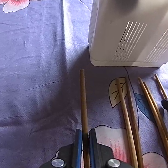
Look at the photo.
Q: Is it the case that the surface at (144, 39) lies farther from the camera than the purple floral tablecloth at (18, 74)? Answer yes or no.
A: No
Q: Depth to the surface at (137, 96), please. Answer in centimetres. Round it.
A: 21 centimetres
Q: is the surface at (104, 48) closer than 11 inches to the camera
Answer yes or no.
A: Yes
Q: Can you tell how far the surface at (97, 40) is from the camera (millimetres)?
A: 177 millimetres
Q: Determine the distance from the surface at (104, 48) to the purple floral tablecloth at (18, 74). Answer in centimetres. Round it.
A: 13 centimetres
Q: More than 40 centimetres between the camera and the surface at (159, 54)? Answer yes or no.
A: No
